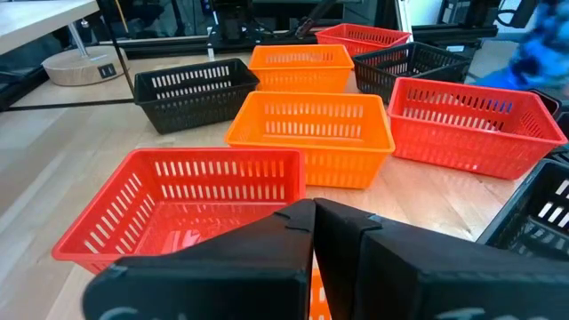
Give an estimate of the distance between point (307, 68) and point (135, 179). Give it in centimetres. I get 27.5 cm.
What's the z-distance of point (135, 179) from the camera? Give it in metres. It's 0.259 m away.
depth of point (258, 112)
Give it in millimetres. I'd estimate 360 mm.
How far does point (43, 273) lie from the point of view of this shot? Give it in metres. About 0.231 m.
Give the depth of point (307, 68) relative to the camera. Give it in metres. Estimated at 0.416 m.
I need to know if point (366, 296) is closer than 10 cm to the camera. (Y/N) Y
